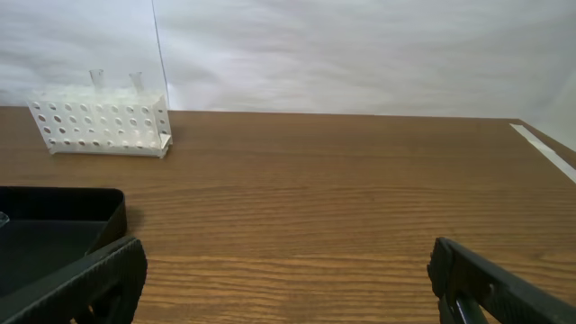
- What is the distance that the fingertips are from the black tray at (63, 206)? Report lengths in millimeters. A rough figure will do.
- 336 mm
